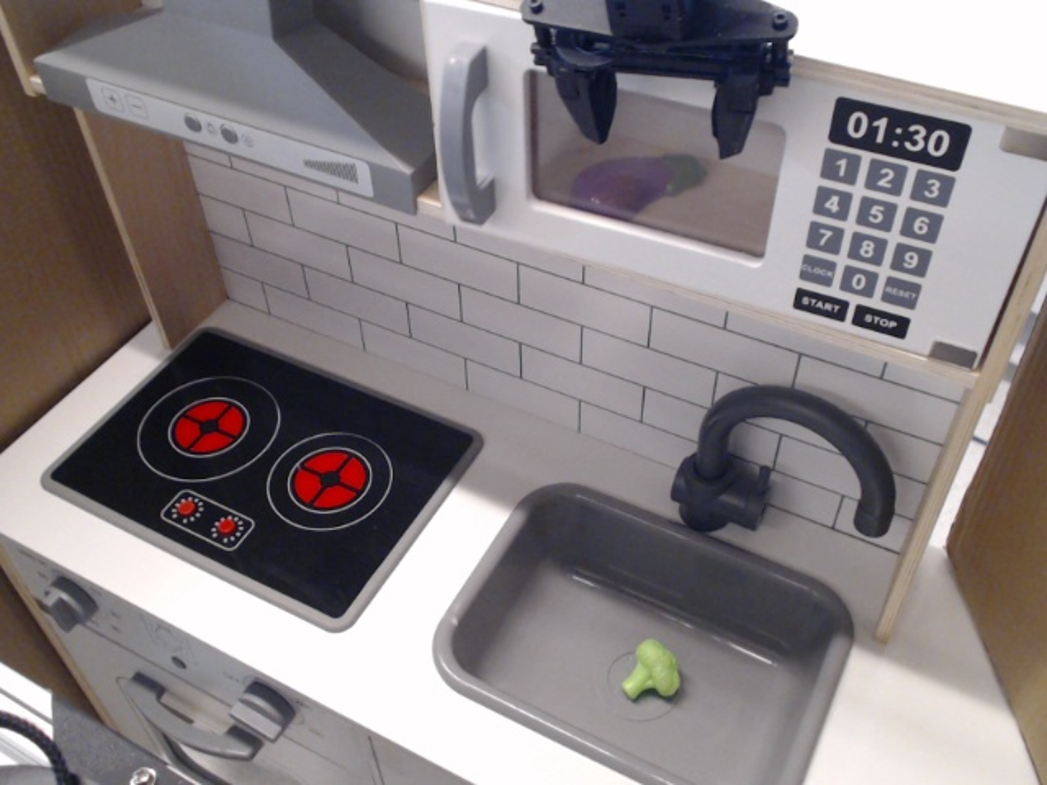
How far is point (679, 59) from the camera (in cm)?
38.1
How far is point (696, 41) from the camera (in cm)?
36.0
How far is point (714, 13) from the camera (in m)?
0.363
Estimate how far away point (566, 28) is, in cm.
37.4
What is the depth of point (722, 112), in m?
0.386
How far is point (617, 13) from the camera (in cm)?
35.5
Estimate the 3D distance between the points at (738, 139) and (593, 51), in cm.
6.8
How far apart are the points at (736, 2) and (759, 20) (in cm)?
1.2
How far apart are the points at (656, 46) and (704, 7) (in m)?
0.023
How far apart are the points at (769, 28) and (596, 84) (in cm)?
7.6
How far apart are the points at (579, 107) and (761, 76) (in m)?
0.074
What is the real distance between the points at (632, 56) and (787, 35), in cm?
6.1
